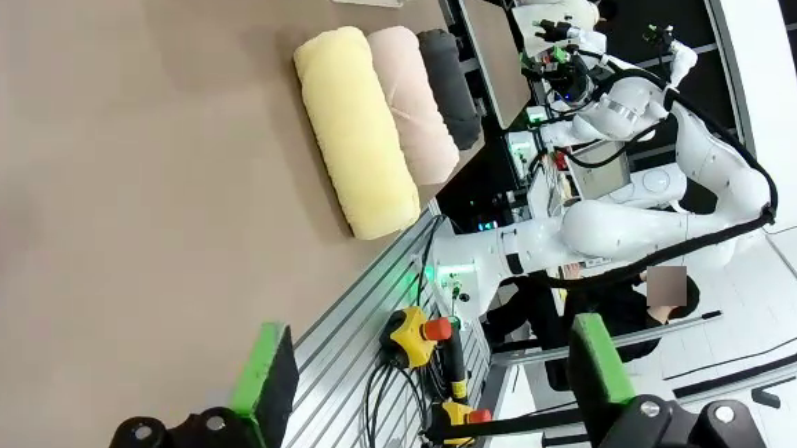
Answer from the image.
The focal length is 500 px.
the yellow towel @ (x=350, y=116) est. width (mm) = 76
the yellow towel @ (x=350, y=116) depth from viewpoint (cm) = 47.5
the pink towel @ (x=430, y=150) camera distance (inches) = 26.0
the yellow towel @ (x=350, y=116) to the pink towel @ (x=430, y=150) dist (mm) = 202
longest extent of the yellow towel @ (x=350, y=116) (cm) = 20.8
